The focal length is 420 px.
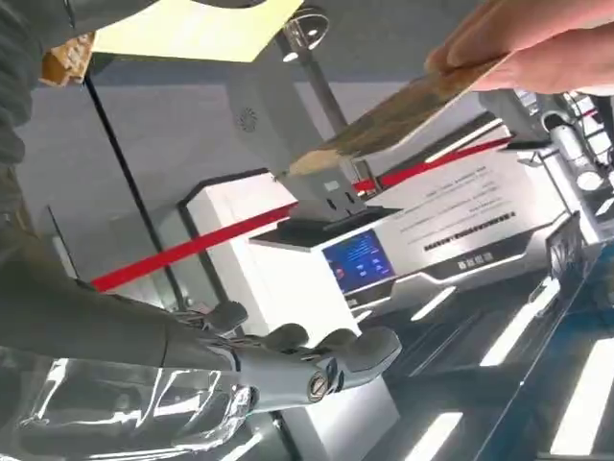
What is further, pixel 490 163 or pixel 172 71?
pixel 490 163

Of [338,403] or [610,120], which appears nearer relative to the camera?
[610,120]

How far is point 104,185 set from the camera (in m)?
2.627

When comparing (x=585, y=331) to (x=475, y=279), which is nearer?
(x=585, y=331)

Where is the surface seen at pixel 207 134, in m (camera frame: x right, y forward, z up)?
(-0.646, 2.690, 0.621)

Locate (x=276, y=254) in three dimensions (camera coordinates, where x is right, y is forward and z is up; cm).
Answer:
(-28.3, 386.1, -22.8)

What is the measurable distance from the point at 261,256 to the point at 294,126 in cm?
241.2

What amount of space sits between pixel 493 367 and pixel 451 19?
3070mm

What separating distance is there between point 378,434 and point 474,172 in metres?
3.658

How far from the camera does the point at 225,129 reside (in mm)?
2745

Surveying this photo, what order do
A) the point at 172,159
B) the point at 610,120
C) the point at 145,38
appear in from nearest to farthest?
1. the point at 145,38
2. the point at 610,120
3. the point at 172,159

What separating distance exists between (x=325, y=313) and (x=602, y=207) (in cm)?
397.4

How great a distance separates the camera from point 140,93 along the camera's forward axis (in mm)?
1927

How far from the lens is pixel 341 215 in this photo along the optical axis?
1399mm

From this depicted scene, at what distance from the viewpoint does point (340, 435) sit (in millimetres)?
3532

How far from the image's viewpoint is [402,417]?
157.23 inches

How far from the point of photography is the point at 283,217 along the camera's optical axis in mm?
1593

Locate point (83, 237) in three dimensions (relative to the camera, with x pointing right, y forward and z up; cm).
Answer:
(-178.4, 327.0, -5.7)

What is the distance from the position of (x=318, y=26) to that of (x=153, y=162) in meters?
1.348

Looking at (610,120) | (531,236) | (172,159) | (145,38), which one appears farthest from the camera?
(531,236)

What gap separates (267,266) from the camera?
3760 millimetres

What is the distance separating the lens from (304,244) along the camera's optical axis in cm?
125.7

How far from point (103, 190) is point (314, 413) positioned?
241.0cm
